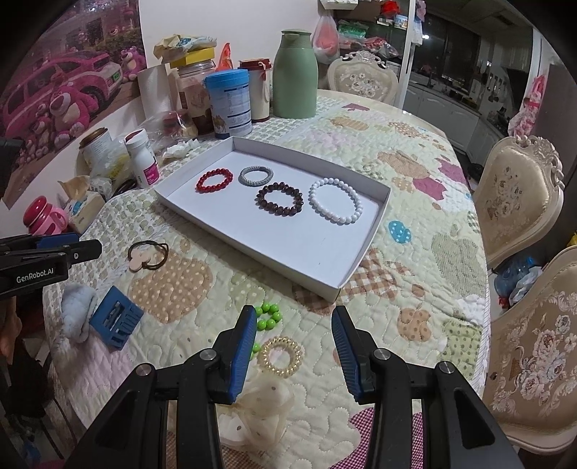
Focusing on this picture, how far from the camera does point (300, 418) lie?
0.557 ft

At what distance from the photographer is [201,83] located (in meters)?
0.41

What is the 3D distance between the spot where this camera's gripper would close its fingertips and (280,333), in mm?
104

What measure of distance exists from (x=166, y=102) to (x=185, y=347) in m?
0.60

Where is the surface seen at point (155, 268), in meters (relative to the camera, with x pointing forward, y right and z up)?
(0.265, -0.184, -0.018)

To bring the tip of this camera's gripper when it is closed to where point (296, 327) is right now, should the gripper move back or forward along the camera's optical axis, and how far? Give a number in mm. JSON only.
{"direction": "forward", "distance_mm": 97}

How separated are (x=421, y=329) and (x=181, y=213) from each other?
36.0cm

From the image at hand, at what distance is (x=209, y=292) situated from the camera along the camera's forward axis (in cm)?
24.9

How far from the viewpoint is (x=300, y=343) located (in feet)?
0.70

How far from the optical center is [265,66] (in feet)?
1.32

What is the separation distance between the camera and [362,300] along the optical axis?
0.797 feet

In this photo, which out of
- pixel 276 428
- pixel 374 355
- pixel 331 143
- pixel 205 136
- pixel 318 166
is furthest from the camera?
pixel 205 136

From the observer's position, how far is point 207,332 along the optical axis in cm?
21.9

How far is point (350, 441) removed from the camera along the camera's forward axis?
0.499 ft

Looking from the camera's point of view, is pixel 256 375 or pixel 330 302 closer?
pixel 256 375

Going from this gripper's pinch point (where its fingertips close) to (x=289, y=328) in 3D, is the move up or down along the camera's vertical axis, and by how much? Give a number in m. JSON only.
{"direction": "down", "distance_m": 0.040}

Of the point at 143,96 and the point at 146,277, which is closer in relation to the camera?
the point at 146,277

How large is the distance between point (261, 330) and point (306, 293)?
6.5 centimetres

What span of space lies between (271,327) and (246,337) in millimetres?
133

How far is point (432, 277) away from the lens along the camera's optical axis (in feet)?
0.85

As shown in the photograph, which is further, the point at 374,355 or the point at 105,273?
the point at 105,273

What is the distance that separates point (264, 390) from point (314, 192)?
28.0 cm

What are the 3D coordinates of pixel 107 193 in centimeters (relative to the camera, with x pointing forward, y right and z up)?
(34.9, -39.8, 13.4)

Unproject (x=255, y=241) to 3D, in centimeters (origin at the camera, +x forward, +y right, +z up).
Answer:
(28.8, -4.5, 1.8)

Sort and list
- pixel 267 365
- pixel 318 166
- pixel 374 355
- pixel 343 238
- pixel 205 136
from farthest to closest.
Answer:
pixel 205 136 > pixel 318 166 > pixel 343 238 > pixel 267 365 > pixel 374 355

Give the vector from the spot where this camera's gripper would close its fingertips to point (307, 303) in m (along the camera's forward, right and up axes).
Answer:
(0.112, 0.017, -0.017)

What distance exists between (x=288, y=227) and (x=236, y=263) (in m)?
0.09
